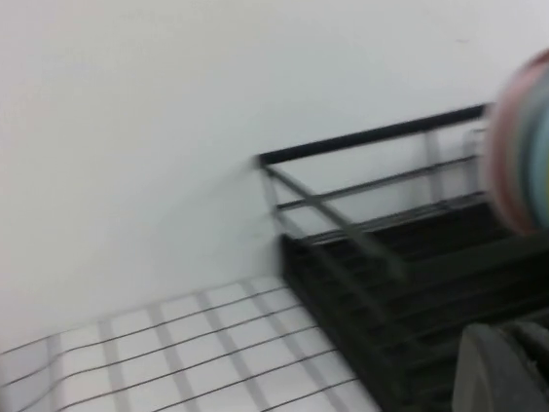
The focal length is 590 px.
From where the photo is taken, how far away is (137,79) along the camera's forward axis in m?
0.528

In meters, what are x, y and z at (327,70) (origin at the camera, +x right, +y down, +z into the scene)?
(0.053, -0.136, 0.596)

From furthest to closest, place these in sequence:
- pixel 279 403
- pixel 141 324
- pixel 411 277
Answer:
pixel 141 324
pixel 279 403
pixel 411 277

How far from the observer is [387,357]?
0.429m

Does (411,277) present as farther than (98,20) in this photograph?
No

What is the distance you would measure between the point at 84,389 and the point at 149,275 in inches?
5.35

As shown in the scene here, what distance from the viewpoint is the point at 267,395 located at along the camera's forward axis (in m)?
0.461

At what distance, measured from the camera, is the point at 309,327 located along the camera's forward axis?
1.788 feet

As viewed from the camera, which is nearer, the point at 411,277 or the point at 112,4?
the point at 411,277

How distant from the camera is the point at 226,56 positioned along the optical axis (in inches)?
21.69

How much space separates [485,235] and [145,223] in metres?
0.361

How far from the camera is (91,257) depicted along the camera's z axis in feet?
1.860

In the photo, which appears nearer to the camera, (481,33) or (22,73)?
(22,73)

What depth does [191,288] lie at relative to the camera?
2.038ft

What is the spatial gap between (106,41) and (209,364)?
28.9 centimetres

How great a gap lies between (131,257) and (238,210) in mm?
117

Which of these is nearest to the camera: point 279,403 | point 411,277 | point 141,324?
point 411,277

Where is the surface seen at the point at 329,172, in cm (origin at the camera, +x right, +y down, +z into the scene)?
(5.9, -3.6, 63.7)

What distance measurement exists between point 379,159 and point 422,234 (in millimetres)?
97

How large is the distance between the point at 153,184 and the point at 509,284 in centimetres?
34.7

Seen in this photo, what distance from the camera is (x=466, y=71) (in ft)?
2.165

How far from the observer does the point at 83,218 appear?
551mm

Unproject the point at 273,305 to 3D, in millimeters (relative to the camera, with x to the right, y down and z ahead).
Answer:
(-1, 100, 592)
